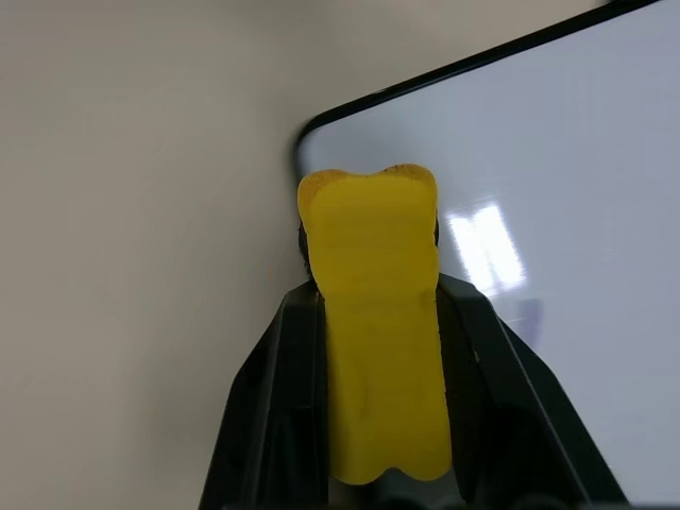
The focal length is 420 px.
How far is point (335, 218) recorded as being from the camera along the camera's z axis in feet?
0.279

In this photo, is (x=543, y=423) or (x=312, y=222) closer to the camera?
(x=543, y=423)

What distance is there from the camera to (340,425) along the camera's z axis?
79 millimetres

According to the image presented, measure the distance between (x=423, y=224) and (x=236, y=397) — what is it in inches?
1.92

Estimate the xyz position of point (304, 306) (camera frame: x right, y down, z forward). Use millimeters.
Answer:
(-6, 10, 81)

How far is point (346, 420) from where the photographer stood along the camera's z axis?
0.080 metres

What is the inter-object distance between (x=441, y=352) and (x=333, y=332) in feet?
0.072

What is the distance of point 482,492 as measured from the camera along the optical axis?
0.224ft

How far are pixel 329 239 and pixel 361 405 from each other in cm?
3.3

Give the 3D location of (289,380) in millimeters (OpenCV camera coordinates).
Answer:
(-7, 19, 64)

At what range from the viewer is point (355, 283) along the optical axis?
0.085 m

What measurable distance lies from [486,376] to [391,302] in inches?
1.00

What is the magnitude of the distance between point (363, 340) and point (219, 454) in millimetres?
35

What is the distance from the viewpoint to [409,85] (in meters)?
0.113

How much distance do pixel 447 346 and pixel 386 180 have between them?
0.116 ft

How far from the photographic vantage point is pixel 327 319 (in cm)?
8.4

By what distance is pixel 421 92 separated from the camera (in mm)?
112

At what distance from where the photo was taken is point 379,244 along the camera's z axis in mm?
85

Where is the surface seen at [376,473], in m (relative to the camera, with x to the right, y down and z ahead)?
(0.008, 0.041, 0.077)

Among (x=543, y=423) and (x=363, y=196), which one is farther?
(x=363, y=196)
